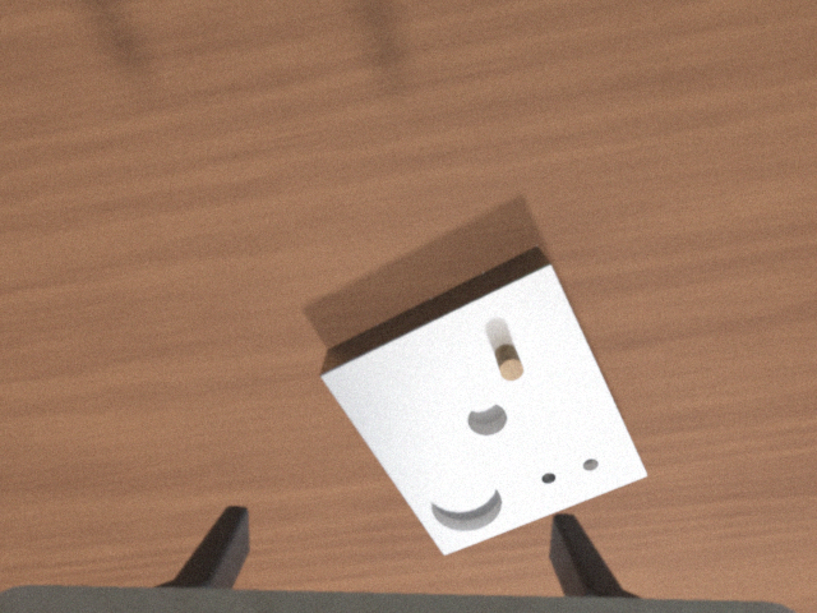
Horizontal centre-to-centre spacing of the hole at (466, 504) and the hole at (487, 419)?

around 4.3 cm

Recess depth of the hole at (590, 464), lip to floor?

around 0.5 cm

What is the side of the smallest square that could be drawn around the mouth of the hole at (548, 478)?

around 0.7 cm

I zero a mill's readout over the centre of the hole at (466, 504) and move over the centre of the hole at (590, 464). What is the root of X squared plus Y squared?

around 5.3 cm

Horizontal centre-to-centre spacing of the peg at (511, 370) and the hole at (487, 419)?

around 2.9 cm

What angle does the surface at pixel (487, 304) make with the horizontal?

around 1°

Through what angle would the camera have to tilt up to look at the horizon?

around 67°

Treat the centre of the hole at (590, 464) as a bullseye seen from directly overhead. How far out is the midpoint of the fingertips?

around 8.8 cm

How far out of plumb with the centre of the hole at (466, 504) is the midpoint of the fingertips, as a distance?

around 7.1 cm

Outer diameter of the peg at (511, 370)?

around 0.9 cm

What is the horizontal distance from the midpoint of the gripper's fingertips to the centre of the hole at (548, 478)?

around 7.9 cm

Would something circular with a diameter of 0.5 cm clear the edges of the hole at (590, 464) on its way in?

yes

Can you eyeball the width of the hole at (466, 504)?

around 3.0 cm

